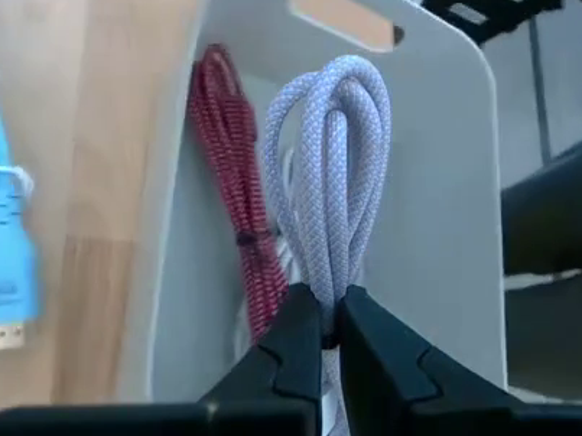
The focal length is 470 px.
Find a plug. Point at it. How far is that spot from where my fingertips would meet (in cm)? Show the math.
Where the fingertips would meet: at (324, 302), depth ≈ 11.0 cm
Plug: at (6, 259), depth ≈ 15.9 cm
Forward = object depth − fingertip depth = 15.9 − 11.0 = 4.9 cm
Right of the fingertips ≈ -10.4 cm
Down from the fingertips ≈ -0.6 cm
Straight-line distance = √(forward² + right² + down²) = √(4.9² + (-10.4)² + (-0.6)²) = 11.5 cm
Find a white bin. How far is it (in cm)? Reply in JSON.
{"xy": [432, 262], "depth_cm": 21.9}
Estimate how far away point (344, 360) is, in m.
0.09
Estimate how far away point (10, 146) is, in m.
0.18
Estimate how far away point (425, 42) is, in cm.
21.3
